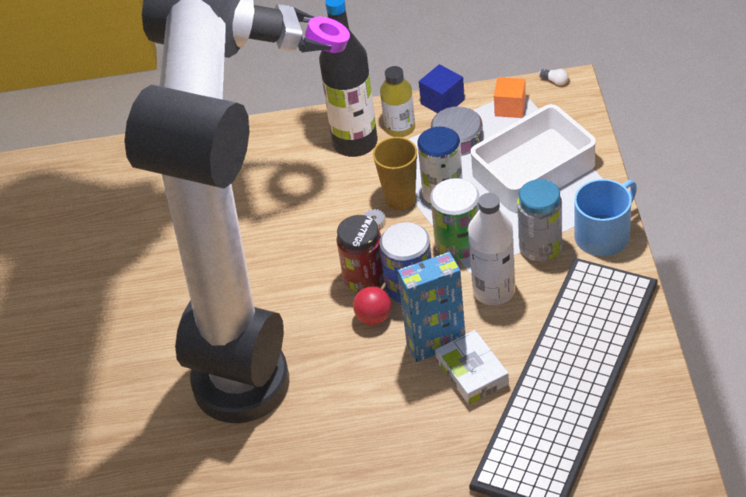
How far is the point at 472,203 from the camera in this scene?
2.358 m

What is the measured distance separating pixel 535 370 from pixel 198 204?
0.576 metres

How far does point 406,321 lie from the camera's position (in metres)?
2.279

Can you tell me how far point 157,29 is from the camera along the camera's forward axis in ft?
7.271

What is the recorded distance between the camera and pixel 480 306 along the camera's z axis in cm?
236.9

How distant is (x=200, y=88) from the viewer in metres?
1.983

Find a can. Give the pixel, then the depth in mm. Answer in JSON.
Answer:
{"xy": [461, 125], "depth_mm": 2576}

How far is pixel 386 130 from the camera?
8.612 ft

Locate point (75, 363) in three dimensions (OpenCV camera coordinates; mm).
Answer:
(-445, 173, 2368)

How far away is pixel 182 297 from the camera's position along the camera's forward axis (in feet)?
7.991

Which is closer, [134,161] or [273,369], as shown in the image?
[134,161]

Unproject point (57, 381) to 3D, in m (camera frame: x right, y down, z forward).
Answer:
(-0.468, 0.198, 2.349)

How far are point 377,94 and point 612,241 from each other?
155.7 centimetres

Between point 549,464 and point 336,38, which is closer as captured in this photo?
point 549,464

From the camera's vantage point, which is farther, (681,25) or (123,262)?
(681,25)

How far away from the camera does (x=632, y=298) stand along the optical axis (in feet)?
7.644

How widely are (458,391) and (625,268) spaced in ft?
1.105

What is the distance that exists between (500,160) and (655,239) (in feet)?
3.305
